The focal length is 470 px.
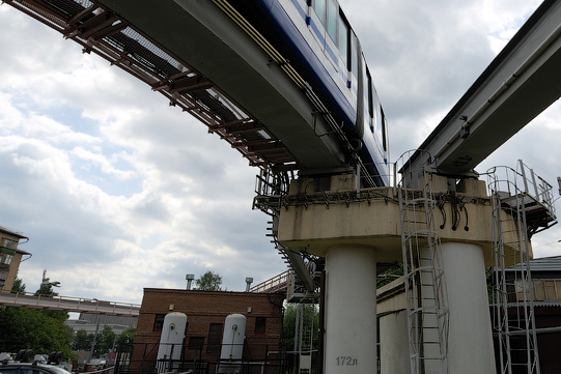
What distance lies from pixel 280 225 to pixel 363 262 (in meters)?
2.51

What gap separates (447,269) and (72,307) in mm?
44269

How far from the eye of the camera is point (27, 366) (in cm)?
1420

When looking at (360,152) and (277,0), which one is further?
(360,152)

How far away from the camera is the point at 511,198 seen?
492 inches

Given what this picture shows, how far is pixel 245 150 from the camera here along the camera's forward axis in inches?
507

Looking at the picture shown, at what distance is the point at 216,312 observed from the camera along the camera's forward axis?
3570 cm

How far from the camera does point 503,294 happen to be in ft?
37.5

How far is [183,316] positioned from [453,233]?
22300mm

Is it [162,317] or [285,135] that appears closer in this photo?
[285,135]

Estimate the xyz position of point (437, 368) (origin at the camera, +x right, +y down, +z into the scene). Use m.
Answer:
(3.99, 4.56, 11.74)

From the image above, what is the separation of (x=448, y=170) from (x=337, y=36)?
5.02 m

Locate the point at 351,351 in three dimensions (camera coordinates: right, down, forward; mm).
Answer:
(1866, 4138, 12154)

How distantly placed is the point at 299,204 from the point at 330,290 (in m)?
2.48

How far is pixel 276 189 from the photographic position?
14.1m

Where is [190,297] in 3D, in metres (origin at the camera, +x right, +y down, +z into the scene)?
(-6.02, 7.73, 36.05)

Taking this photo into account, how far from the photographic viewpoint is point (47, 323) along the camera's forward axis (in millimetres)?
55063

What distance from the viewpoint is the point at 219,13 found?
315 inches

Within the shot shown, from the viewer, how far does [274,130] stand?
1097 centimetres

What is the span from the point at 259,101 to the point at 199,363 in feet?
74.7

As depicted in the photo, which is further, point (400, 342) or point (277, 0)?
point (400, 342)

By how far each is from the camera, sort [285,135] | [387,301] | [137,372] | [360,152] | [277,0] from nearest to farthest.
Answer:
[277,0] → [285,135] → [360,152] → [387,301] → [137,372]

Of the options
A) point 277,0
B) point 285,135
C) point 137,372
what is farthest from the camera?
point 137,372
